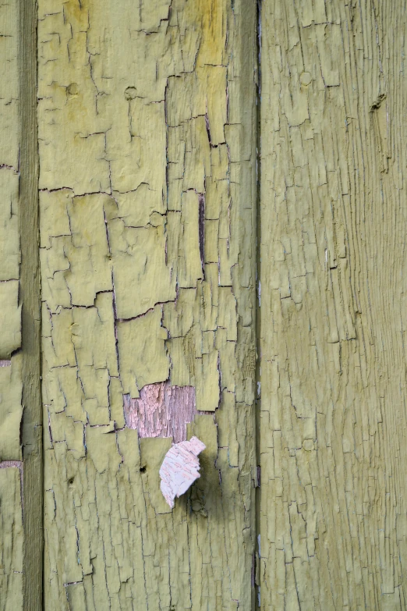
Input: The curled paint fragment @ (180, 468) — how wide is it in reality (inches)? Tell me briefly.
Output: It's about 0.8 inches across.
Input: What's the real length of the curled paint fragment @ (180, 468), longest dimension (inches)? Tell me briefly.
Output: Around 1.4 inches, longest side.
